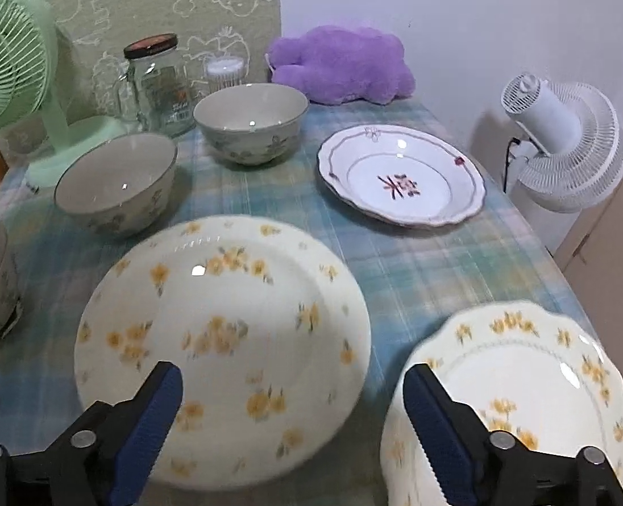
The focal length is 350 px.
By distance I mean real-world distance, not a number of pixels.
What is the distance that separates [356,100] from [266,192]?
0.27m

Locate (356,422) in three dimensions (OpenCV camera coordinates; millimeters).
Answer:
(31, 111, 210)

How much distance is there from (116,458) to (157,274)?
21.5 centimetres

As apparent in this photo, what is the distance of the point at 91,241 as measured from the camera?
1.025ft

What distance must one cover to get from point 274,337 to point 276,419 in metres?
0.07

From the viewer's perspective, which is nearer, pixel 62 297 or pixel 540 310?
pixel 540 310

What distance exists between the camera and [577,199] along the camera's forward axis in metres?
0.50

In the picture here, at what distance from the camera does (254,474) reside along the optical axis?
15.8 centimetres

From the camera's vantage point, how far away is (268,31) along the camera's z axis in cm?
48.0

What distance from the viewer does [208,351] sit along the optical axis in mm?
234

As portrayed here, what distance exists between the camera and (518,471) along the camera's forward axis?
5.8cm

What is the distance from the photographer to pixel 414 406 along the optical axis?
0.326 ft

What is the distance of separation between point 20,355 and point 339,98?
0.52 meters

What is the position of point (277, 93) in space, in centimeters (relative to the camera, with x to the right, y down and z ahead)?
(-3.9, -19.3, 39.1)

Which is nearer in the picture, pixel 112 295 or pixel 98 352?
pixel 98 352

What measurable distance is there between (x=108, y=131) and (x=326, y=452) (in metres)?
0.50

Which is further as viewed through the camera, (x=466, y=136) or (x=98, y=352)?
(x=466, y=136)

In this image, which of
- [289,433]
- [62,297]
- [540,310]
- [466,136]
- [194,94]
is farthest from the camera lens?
[466,136]

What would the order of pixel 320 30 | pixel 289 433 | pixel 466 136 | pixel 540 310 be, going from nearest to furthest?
pixel 289 433 → pixel 540 310 → pixel 320 30 → pixel 466 136

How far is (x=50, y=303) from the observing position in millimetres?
259

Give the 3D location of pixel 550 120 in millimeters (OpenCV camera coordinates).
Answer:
(424, -241, 482)

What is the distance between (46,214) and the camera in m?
0.34

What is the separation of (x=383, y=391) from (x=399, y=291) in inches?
3.43
